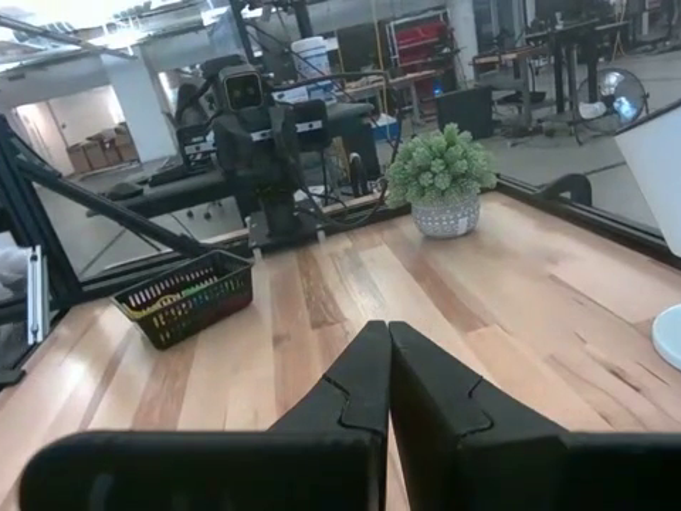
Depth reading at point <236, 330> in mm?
534
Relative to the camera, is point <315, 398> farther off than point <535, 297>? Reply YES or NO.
NO
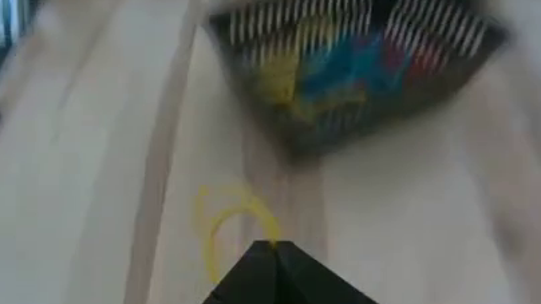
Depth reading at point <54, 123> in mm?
280
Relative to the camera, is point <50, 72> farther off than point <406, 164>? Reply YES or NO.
YES
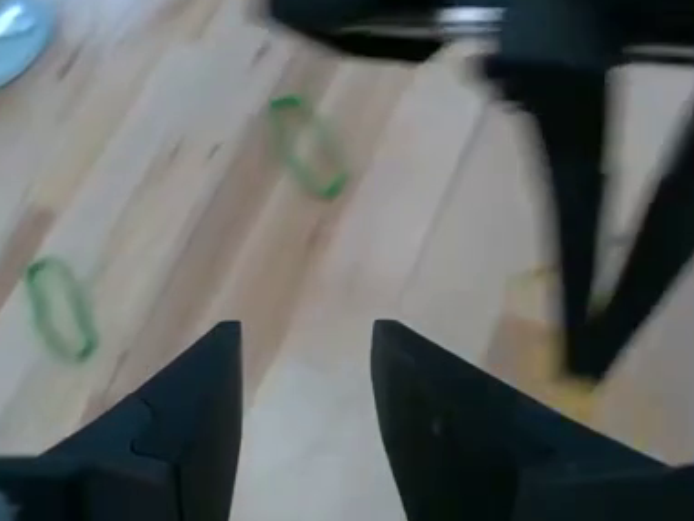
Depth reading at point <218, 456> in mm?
75
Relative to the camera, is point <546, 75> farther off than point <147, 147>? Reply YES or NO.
NO
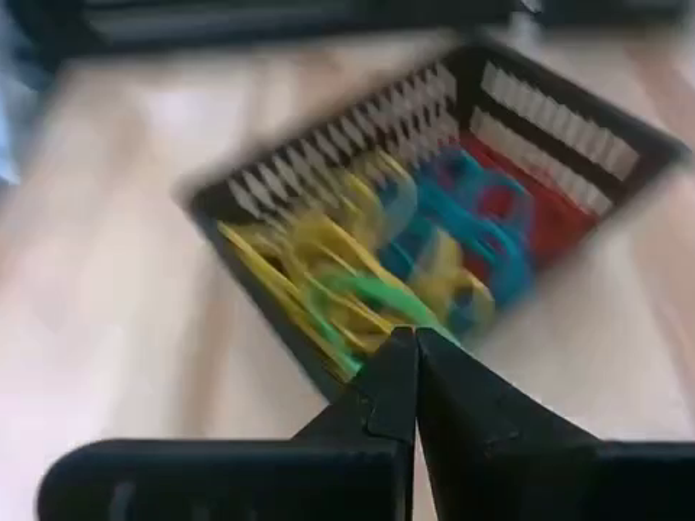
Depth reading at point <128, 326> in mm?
210
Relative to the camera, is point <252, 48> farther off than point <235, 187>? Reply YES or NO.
YES
